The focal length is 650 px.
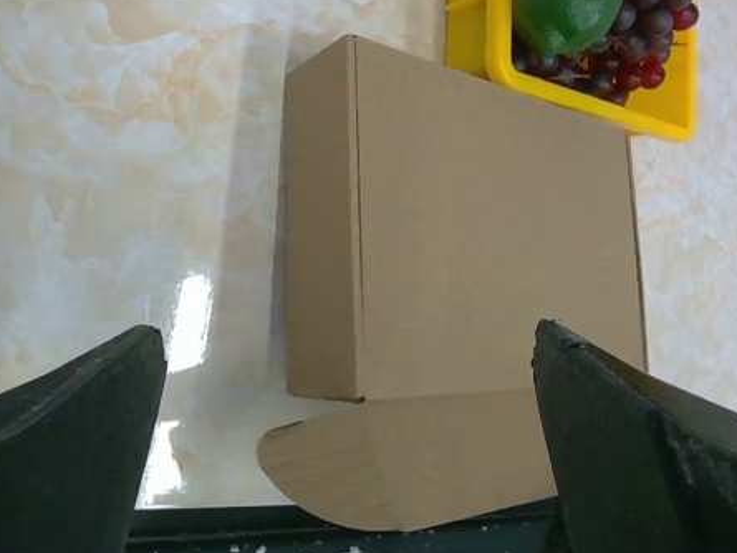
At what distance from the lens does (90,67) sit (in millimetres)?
301

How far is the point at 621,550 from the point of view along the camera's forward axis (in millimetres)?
103

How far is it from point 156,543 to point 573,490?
267mm

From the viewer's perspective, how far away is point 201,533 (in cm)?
34.2

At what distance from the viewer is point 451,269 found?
1.148ft

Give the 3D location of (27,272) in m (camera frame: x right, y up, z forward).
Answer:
(-0.155, 0.002, 0.286)

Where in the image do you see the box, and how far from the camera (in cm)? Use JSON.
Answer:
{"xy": [482, 222], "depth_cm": 36.7}

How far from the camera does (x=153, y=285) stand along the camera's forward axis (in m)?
0.323

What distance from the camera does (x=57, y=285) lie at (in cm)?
29.4

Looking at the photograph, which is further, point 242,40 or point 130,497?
point 242,40

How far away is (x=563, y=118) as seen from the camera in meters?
0.425

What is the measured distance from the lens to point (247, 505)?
1.177 feet

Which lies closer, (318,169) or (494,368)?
(318,169)

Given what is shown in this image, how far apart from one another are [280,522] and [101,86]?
255 millimetres

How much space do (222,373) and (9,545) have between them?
268 mm

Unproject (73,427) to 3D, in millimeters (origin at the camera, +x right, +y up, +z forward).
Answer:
(-46, -24, 100)

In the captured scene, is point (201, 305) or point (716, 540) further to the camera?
point (201, 305)

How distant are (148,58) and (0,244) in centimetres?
11.6
